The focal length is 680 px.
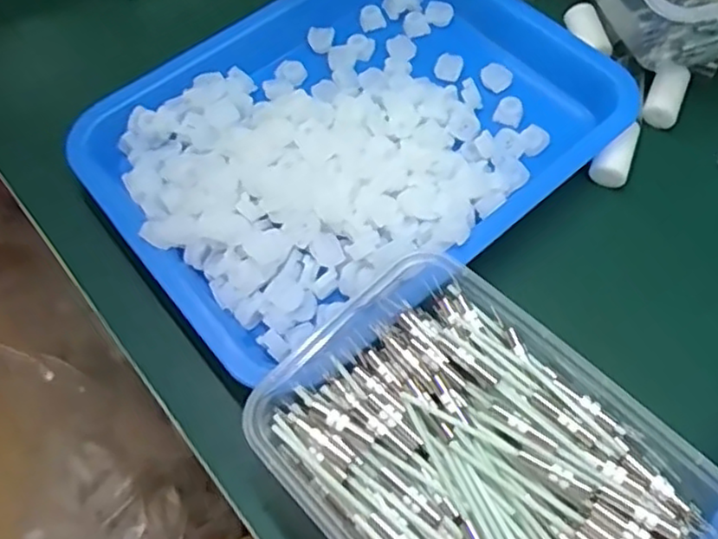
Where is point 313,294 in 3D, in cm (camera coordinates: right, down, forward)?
(-2.3, 1.2, 35.8)

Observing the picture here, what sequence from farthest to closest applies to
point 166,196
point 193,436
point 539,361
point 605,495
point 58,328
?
point 58,328
point 166,196
point 193,436
point 539,361
point 605,495

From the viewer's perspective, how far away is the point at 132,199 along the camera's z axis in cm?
38.2

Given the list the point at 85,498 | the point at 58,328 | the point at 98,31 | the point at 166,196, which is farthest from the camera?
the point at 58,328

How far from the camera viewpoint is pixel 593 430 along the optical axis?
10.60 inches

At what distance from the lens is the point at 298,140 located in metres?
0.38

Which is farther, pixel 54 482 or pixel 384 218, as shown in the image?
pixel 54 482

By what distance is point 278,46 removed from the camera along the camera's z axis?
445 millimetres

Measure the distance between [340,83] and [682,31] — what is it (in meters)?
0.21

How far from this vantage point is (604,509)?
0.836 ft

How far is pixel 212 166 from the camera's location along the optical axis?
381 millimetres

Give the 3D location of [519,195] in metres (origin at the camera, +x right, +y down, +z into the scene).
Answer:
(0.087, -0.041, 0.363)

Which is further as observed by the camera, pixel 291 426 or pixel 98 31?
pixel 98 31

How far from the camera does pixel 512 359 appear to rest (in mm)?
286

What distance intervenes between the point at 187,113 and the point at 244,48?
61mm

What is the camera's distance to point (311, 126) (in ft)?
1.26

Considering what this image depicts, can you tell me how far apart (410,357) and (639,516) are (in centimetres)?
10.3

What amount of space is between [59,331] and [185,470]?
1.010 feet

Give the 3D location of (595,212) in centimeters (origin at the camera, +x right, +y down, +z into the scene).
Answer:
(13.5, -3.3, 38.1)

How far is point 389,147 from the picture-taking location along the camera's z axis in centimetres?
37.7

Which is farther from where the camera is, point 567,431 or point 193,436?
point 193,436

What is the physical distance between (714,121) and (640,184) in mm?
71

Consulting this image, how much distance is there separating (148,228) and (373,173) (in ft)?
0.40
